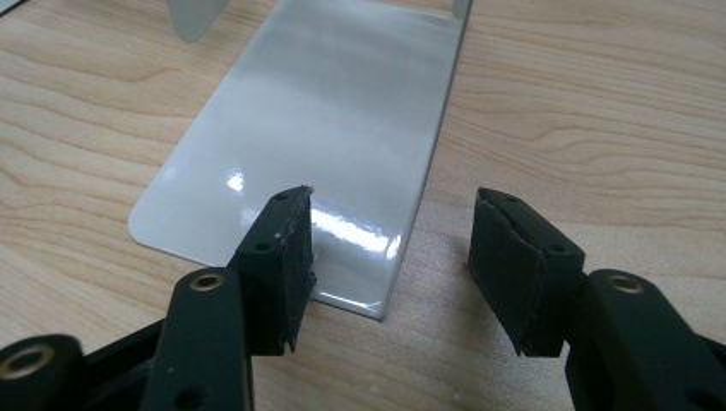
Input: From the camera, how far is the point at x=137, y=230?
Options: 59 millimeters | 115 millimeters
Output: 115 millimeters
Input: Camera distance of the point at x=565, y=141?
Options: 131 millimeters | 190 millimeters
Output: 131 millimeters
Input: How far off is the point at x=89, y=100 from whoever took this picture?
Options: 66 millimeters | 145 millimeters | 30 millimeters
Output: 145 millimeters
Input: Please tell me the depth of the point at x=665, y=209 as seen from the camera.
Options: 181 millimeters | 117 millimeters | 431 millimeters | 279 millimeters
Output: 117 millimeters
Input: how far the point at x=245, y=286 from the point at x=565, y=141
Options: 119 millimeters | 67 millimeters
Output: 119 millimeters
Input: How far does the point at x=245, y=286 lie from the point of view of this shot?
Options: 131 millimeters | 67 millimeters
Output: 67 millimeters
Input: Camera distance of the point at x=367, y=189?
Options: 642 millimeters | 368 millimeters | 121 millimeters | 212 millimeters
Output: 121 millimeters
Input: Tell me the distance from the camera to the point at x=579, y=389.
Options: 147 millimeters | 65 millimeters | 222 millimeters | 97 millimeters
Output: 65 millimeters
